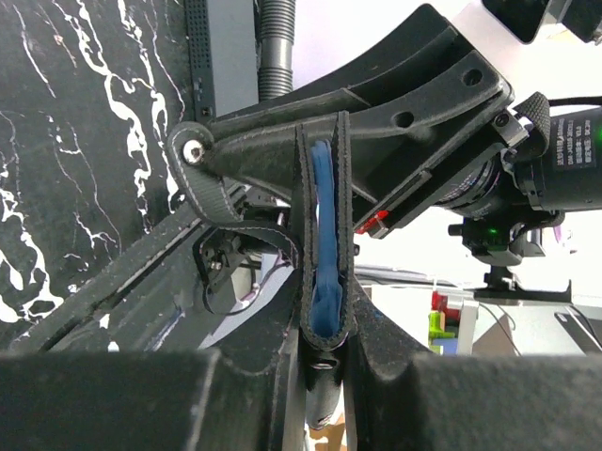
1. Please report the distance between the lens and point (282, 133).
Around 16.3 cm
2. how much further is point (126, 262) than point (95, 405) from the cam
Around 32.4 cm
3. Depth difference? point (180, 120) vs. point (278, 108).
Around 23.5 cm
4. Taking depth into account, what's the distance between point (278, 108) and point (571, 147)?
Around 15.9 cm
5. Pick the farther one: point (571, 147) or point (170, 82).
Point (170, 82)
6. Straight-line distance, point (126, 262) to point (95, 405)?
Around 35.0 cm
